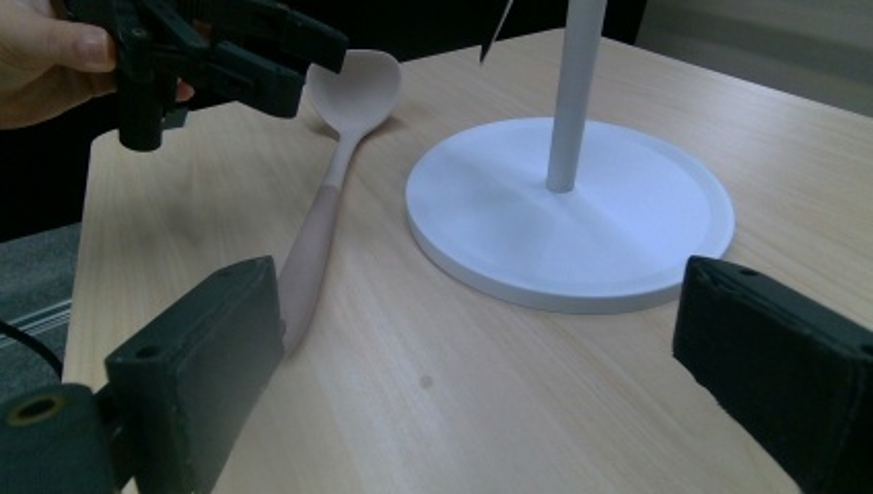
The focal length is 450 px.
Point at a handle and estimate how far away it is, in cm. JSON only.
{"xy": [301, 274], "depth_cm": 23.9}
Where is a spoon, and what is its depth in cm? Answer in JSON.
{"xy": [353, 95], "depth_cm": 39.9}
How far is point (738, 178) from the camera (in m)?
0.32
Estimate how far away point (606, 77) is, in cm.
47.4
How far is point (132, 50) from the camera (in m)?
0.18
